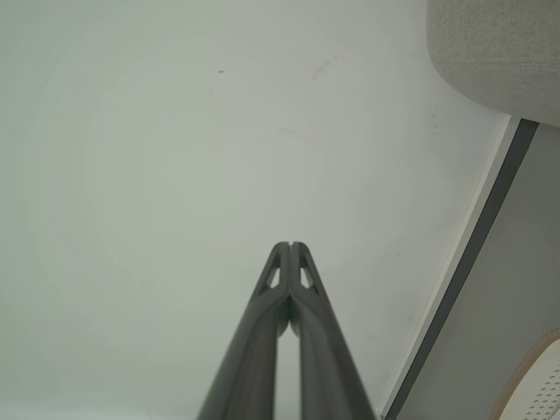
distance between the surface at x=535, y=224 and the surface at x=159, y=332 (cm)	89
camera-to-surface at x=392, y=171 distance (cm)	55
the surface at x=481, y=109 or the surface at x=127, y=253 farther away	surface at x=127, y=253
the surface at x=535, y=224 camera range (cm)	51
